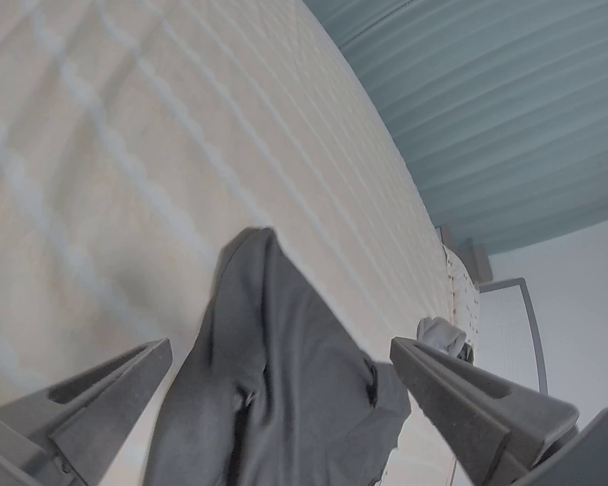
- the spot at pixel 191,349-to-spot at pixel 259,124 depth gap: 12.5 centimetres.
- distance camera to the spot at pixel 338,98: 57.4 centimetres.
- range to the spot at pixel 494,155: 114.6 centimetres.
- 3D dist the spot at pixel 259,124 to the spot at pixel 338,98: 40.2 centimetres.
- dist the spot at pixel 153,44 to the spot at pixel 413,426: 83.7 centimetres.
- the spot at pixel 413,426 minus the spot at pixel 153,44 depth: 30.0 centimetres.
